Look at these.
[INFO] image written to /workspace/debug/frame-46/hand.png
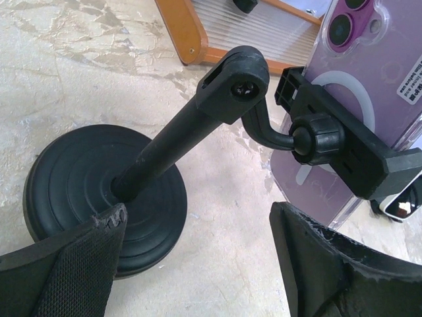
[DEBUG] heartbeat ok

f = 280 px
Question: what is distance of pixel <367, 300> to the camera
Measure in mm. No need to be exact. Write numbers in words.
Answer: sixty-four millimetres

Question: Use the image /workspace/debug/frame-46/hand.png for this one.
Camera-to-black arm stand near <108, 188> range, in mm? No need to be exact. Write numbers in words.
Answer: one hundred ninety-one millimetres

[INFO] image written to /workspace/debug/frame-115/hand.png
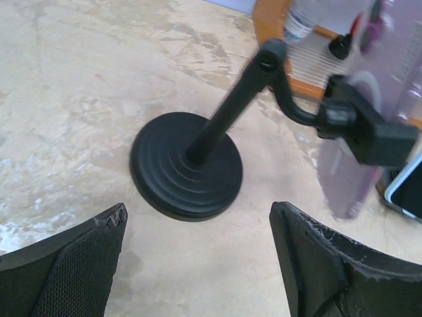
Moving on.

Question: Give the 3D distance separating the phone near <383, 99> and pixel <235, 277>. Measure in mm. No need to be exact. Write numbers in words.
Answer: one hundred eighty-one millimetres

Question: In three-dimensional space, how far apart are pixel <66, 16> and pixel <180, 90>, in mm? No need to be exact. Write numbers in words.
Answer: one hundred forty-four millimetres

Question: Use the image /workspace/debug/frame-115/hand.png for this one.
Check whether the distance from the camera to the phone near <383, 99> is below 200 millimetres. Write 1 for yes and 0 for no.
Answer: 1

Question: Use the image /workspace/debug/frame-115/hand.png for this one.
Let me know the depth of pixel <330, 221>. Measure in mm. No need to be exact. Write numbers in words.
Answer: three hundred twenty-three millimetres

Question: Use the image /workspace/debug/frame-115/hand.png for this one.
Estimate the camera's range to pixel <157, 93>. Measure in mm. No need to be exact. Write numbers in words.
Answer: three hundred ten millimetres

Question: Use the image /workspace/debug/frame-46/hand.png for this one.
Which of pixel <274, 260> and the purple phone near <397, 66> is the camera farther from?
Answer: pixel <274, 260>

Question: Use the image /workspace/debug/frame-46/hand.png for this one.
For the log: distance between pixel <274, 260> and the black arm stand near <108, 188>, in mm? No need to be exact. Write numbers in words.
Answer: one hundred seventy-six millimetres

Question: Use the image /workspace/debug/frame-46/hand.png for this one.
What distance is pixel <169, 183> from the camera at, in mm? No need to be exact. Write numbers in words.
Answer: two hundred twenty-five millimetres

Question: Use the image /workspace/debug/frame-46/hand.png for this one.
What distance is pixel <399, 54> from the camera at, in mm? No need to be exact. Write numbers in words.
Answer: one hundred fourteen millimetres

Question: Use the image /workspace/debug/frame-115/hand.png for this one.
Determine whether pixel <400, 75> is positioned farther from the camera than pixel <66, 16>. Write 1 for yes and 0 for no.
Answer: 0

